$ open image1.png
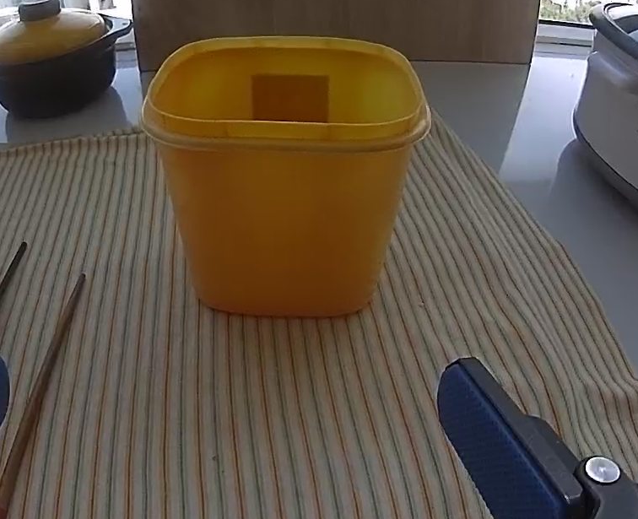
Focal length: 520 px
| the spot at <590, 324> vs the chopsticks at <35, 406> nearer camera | the chopsticks at <35, 406> |
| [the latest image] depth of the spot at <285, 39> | 0.30 m |
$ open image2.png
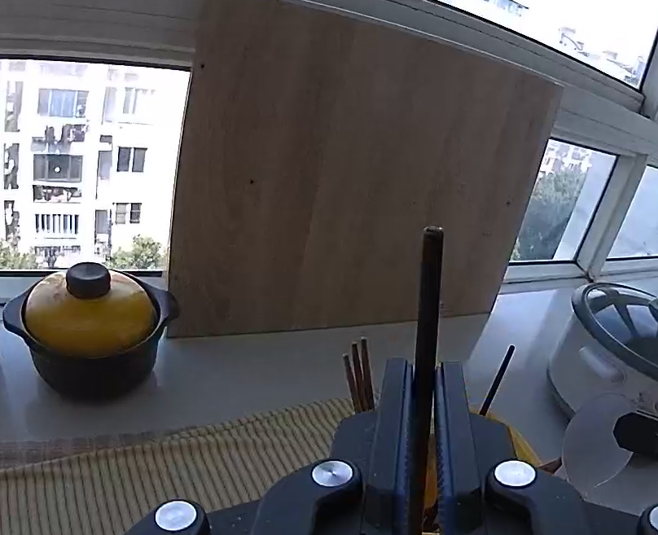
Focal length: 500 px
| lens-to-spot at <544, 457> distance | 0.55 m |
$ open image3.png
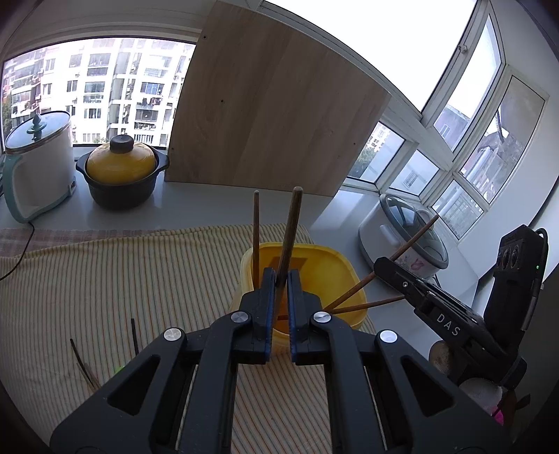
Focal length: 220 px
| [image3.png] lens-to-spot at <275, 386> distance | 0.24 m |
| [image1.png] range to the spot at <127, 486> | 0.24 m |
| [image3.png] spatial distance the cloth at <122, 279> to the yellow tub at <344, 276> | 0.32 m |
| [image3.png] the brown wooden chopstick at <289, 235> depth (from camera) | 0.11 m |
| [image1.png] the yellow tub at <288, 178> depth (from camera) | 0.24 m |
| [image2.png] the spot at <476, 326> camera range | 0.81 m |
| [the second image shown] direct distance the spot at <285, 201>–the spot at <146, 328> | 0.22 m |
